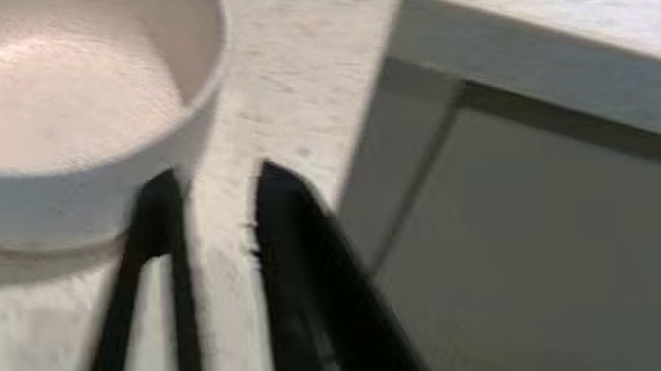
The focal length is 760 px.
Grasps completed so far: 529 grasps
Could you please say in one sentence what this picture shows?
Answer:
A blurry close-up shows a two-fingered gripper beside a round, pale container on a countertop, with grey cabinet fronts to the right.
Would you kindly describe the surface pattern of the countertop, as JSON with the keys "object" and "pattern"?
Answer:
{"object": "countertop", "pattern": "speckled"}
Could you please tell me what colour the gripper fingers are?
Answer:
The gripper fingers are black.
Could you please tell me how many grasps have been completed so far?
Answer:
529 grasps
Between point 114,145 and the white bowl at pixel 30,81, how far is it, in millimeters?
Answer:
49
